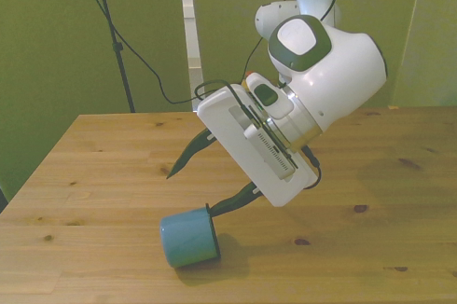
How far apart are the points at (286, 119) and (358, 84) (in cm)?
10.5
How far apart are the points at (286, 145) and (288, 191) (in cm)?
7.5
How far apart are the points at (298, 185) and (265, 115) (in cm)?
12.1
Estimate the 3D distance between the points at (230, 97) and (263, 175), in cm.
12.7
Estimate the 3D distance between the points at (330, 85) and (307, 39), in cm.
7.7
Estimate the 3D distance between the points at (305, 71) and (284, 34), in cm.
6.8
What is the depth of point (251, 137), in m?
0.53
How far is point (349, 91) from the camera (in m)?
0.49
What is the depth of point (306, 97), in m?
0.49
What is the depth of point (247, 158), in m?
0.53
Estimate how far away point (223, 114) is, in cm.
51.5
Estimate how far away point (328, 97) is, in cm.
49.1
